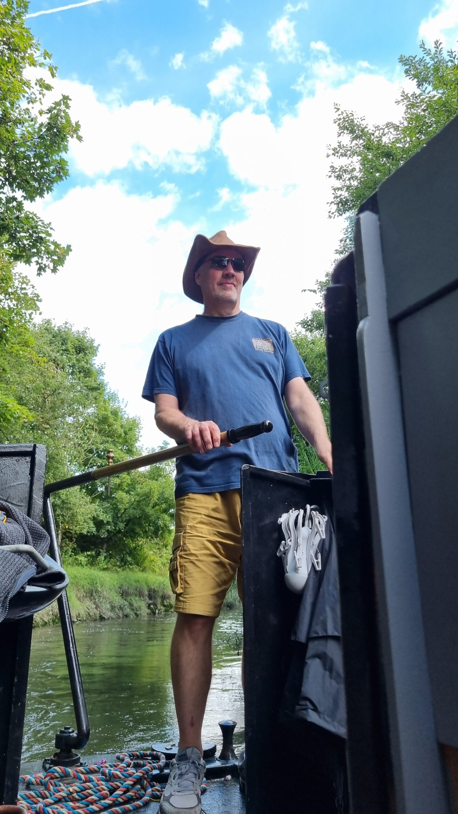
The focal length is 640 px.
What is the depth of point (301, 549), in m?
1.87
